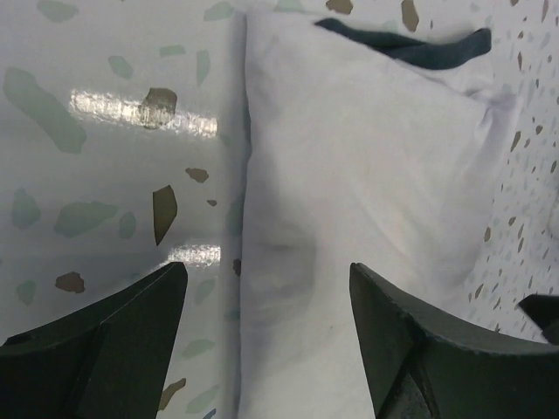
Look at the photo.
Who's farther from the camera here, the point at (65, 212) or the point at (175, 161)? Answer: The point at (175, 161)
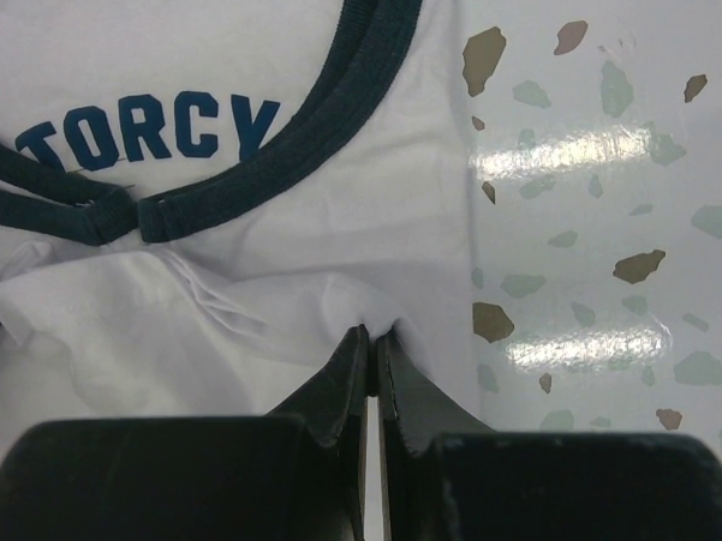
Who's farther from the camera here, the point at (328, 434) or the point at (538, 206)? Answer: The point at (538, 206)
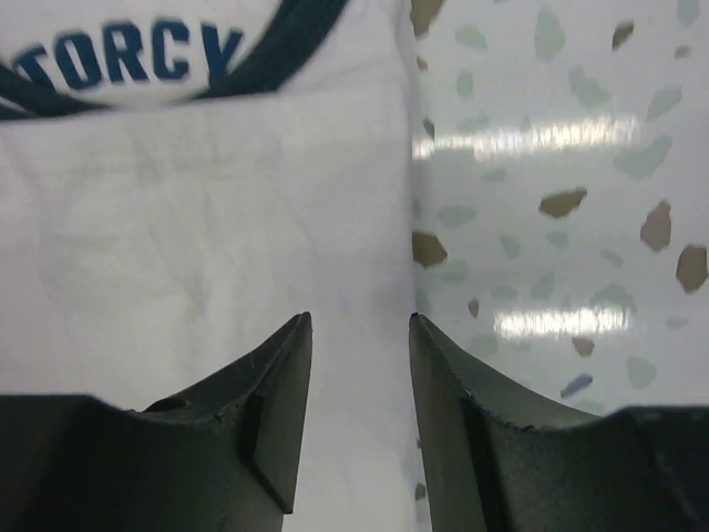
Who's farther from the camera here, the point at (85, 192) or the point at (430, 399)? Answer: The point at (85, 192)
